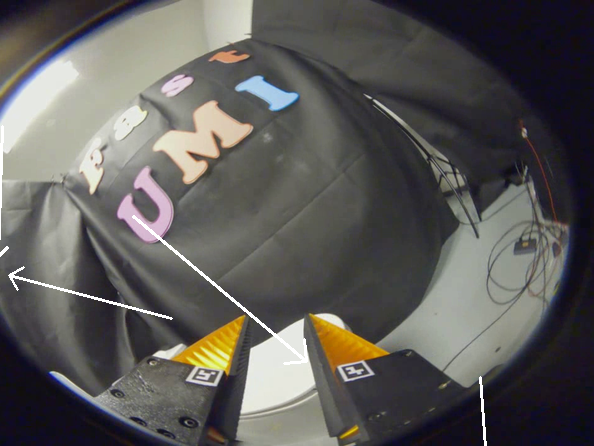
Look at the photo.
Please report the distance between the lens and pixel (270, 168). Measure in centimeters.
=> Pixel (270, 168) sits about 67.6 centimetres away.
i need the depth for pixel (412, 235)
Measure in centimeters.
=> Close to 66.7 centimetres.
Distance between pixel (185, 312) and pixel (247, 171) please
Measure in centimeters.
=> About 66.9 centimetres.
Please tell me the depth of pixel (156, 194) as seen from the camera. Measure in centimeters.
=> Somewhere near 67.7 centimetres.
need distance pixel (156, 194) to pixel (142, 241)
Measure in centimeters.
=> My estimate is 25.0 centimetres.
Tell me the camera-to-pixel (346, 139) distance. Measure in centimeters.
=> Approximately 66.8 centimetres.
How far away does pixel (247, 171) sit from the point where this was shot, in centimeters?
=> Roughly 67.9 centimetres from the viewpoint.
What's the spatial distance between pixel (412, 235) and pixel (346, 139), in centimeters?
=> My estimate is 47.7 centimetres.
